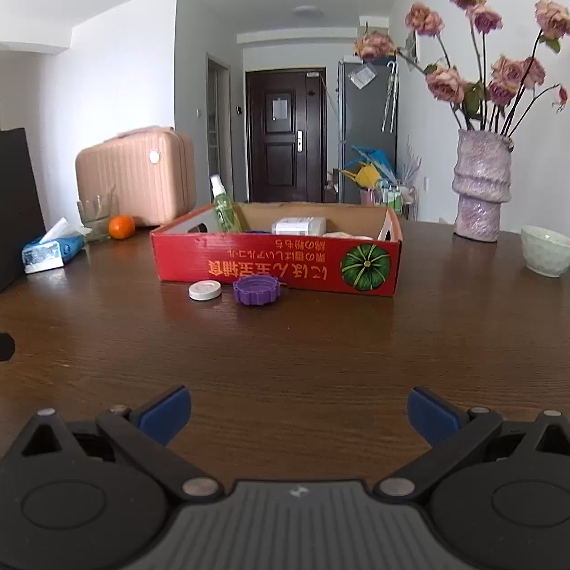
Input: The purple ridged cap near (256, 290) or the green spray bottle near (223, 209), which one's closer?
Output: The purple ridged cap
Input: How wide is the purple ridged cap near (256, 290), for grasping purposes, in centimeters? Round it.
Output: 5 centimeters
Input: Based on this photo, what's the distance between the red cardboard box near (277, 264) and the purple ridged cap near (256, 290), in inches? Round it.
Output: 2 inches
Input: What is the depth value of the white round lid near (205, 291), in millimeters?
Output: 399 millimeters
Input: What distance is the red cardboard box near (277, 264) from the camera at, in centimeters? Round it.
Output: 41 centimeters
